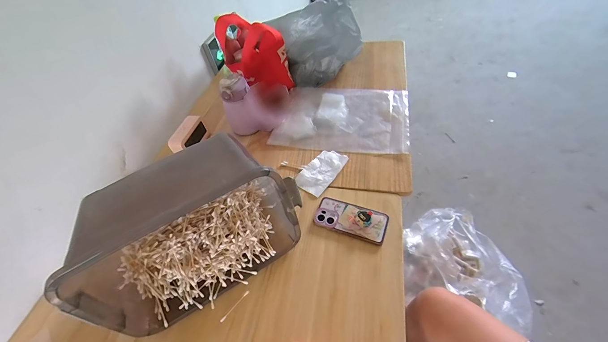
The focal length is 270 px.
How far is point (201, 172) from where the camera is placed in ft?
1.53

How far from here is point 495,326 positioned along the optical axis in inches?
17.79

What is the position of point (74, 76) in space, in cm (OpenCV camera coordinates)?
(-57.1, -23.4, 66.0)

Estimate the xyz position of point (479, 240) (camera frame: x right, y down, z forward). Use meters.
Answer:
(0.650, 0.258, 0.983)

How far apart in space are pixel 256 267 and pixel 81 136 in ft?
1.85

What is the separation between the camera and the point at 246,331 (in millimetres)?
510

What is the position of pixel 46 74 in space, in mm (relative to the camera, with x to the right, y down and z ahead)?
(-598, -224, 616)

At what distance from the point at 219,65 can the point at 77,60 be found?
619mm

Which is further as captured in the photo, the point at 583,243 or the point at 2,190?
the point at 583,243

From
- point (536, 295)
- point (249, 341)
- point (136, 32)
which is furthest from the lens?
point (536, 295)

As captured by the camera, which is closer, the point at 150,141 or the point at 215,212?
the point at 215,212

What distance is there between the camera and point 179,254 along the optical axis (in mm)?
546

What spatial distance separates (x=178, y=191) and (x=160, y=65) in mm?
662

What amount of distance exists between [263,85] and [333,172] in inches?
16.58

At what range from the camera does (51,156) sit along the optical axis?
2.062 feet

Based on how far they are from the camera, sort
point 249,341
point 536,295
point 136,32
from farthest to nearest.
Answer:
1. point 536,295
2. point 136,32
3. point 249,341

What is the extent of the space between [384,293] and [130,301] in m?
0.49

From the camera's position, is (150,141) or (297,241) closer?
(297,241)

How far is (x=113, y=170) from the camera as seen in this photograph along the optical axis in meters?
0.75

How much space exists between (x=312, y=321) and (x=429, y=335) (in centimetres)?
21.1

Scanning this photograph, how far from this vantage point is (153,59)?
87.0 centimetres

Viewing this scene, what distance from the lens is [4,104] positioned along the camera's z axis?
55.9 cm

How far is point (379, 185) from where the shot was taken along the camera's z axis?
0.68m
